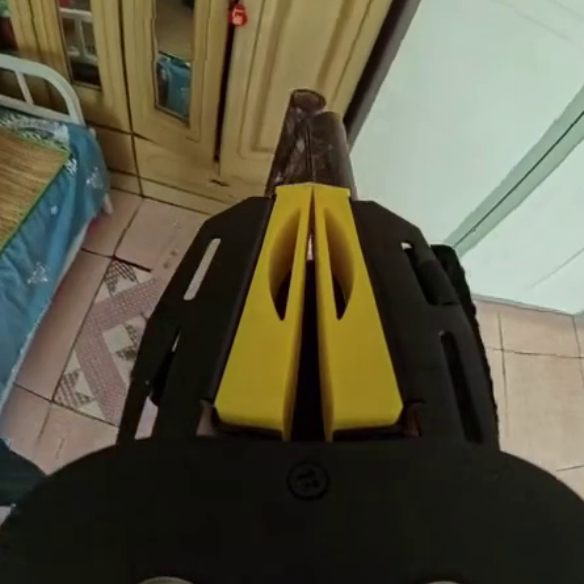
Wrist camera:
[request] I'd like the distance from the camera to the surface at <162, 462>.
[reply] That's 5.5 cm.
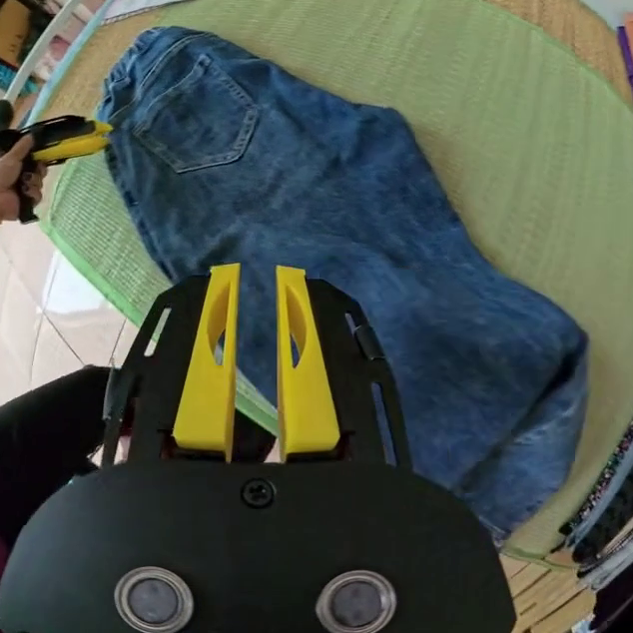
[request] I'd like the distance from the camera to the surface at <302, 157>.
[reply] That's 27.3 cm.
